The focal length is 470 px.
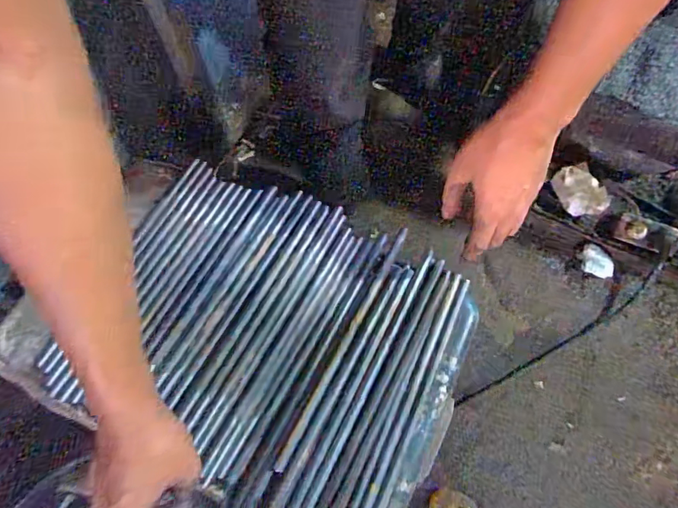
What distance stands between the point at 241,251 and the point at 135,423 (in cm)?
24.4

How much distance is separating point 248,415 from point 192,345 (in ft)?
0.309

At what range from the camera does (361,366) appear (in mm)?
491

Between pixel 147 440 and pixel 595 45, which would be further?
pixel 147 440

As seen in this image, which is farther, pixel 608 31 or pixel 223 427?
pixel 223 427

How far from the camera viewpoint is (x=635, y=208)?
0.893 m

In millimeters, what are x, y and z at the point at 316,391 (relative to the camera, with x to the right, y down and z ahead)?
(-24, 144, 491)

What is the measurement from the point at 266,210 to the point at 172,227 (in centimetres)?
11.7

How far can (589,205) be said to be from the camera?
2.997 feet

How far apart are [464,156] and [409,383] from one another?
0.239m

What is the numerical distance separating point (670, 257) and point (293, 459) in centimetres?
76.9

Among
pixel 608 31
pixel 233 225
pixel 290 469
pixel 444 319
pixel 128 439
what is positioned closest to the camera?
pixel 608 31

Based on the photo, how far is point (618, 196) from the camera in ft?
2.988

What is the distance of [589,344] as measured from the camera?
0.842 meters

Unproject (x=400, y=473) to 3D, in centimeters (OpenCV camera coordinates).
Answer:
(6.2, 21.9, 46.4)

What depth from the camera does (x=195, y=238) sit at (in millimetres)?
568

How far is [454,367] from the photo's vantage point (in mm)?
511

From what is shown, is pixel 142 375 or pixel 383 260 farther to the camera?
pixel 383 260

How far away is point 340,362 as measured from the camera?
0.498 m

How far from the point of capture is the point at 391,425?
47.0cm

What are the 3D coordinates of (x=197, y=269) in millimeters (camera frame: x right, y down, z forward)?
(-165, 18, 551)

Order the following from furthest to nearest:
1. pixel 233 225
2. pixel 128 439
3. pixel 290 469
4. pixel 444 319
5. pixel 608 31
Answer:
pixel 233 225 → pixel 444 319 → pixel 290 469 → pixel 128 439 → pixel 608 31

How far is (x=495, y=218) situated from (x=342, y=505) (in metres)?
0.303
